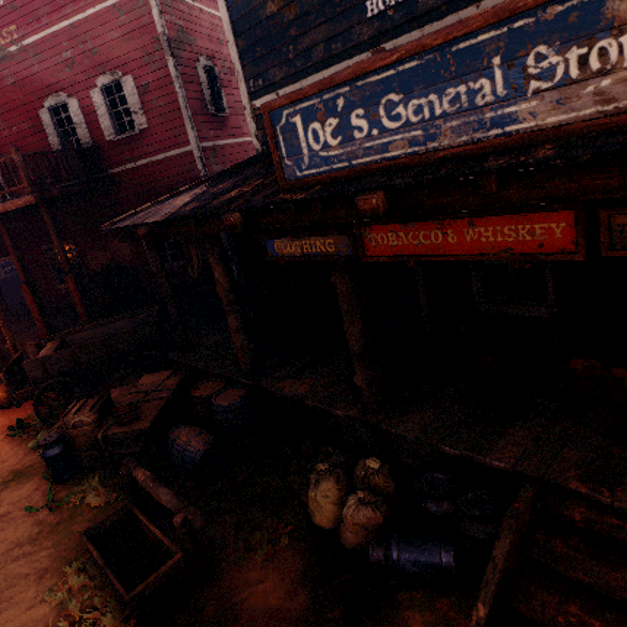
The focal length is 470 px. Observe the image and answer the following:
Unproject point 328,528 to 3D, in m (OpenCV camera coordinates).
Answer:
(0.14, 2.45, 5.45)

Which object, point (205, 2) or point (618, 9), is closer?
point (618, 9)

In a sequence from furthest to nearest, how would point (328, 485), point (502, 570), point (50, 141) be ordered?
1. point (50, 141)
2. point (328, 485)
3. point (502, 570)

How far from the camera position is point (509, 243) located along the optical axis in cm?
364

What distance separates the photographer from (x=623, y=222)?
122 inches

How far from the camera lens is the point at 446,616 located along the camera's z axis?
4.36 m

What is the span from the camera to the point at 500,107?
327 cm

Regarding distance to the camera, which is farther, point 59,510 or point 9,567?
point 59,510

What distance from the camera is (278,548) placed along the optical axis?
5.44 m

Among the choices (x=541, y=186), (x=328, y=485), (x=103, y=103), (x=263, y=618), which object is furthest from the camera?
(x=103, y=103)

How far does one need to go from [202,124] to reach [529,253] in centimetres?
1175

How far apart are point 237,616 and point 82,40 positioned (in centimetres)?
1412

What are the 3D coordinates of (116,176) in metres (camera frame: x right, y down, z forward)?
(-5.99, -4.15, 13.51)

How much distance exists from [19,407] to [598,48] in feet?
42.2

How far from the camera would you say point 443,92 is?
3.48 metres

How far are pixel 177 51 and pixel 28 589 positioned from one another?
12.4m

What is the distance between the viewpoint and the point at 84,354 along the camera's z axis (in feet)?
30.2

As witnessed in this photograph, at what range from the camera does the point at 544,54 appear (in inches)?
118

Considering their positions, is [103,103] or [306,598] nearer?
[306,598]

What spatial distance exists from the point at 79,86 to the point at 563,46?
540 inches

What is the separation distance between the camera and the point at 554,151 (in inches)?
117

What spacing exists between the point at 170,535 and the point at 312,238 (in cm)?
419

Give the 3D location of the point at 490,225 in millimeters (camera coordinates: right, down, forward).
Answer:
(1323, -674, 3684)
